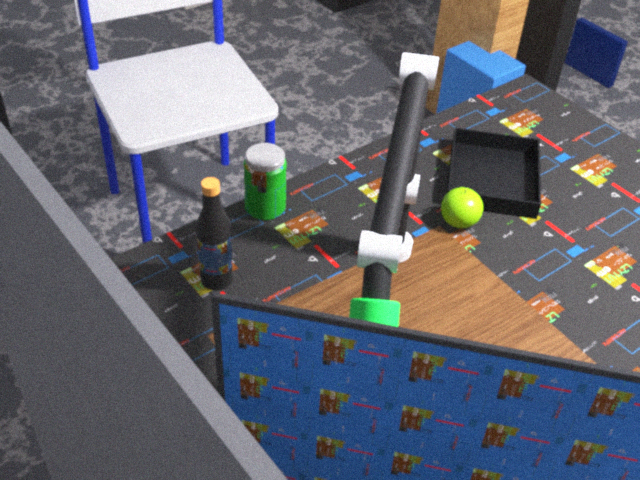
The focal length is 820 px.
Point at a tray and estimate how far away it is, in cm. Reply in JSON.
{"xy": [497, 171], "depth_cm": 179.4}
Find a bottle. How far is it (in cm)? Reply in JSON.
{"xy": [214, 239], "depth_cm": 142.0}
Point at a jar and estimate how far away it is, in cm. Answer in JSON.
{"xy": [265, 181], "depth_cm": 157.7}
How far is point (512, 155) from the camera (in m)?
1.838
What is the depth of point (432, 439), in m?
0.973
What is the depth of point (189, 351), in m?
1.403
